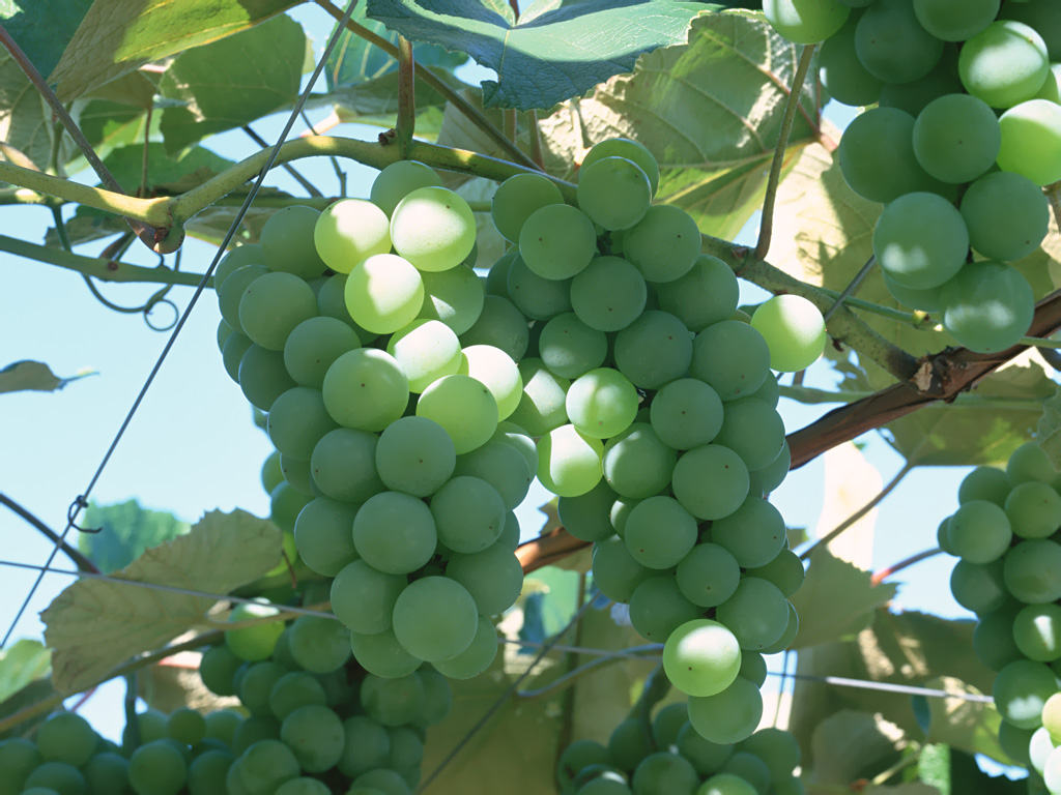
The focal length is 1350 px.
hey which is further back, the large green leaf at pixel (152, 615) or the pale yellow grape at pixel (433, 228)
the large green leaf
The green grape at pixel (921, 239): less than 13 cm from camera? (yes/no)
no
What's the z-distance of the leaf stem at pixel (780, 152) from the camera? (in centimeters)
roughly 37.3 cm
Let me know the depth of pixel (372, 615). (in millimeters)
roughly 300 mm
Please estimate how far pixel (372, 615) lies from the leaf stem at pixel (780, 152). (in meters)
roughly 0.172 m
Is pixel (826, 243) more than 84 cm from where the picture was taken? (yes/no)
no
